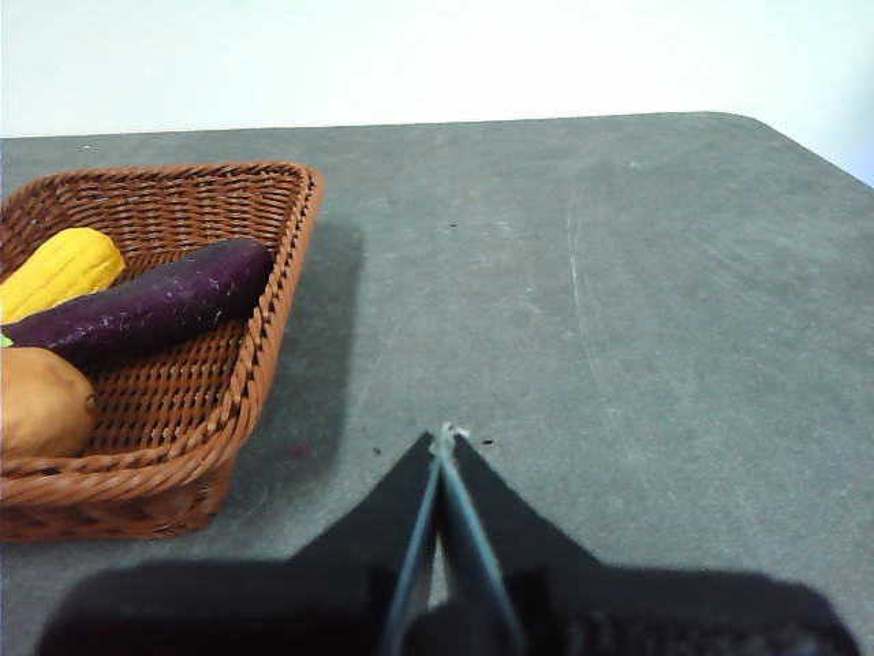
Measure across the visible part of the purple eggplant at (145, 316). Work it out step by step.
Physical span ≈ 3.8 cm
Edge pixels: (131, 279), (158, 348)
Span in the image = √((158 - 131)² + (348 - 279)²) = 74 px
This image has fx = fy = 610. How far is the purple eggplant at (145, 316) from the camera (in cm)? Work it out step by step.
Distance = focal length · physical span / span in the image = 610 · 3.8 / 74 = 31.3 cm
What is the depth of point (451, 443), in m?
0.12
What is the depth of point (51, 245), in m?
0.35
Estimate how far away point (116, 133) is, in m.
0.70
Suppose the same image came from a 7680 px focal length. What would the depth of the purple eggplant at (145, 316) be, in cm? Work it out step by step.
Distance = focal length · physical span / span in the image = 7680 · 3.8 / 74 = 394.4 cm
